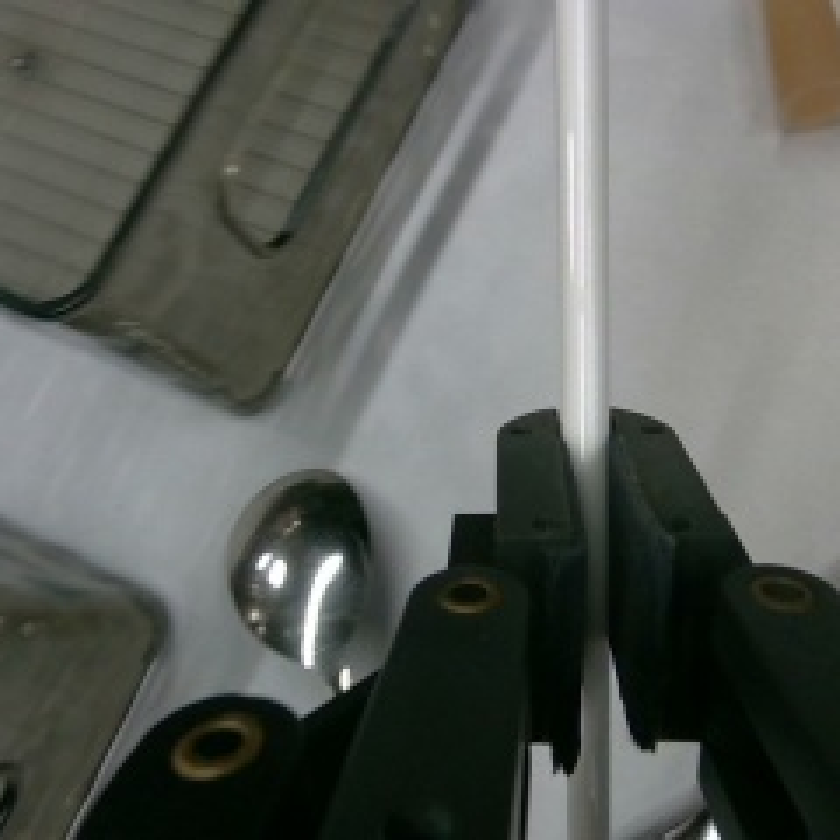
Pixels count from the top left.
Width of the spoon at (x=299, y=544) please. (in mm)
33 mm
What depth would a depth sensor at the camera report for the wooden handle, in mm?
190 mm
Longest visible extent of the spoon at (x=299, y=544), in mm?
46 mm
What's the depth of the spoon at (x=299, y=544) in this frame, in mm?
187 mm
